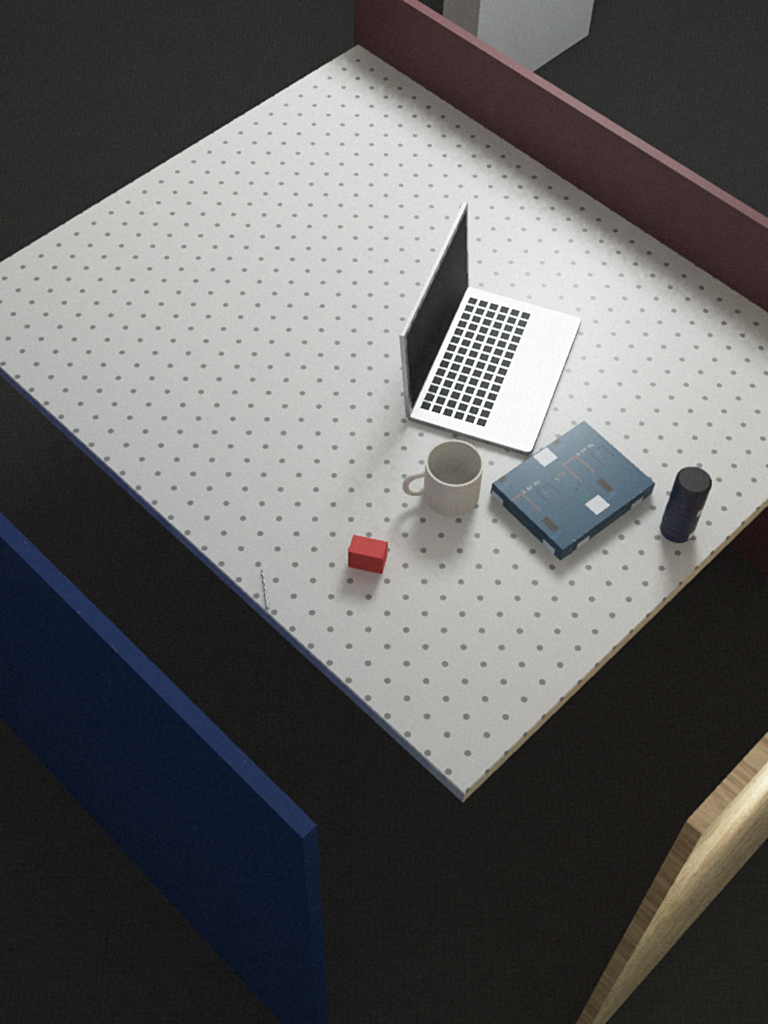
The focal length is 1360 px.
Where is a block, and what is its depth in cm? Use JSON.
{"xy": [367, 554], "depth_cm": 200.0}
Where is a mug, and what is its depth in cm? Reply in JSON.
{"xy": [450, 478], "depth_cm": 212.9}
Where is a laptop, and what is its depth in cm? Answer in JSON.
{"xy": [480, 355], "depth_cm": 226.1}
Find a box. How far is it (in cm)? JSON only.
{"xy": [572, 489], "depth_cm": 209.0}
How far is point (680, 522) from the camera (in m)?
2.02
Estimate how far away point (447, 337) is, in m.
2.28
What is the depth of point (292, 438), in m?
2.17
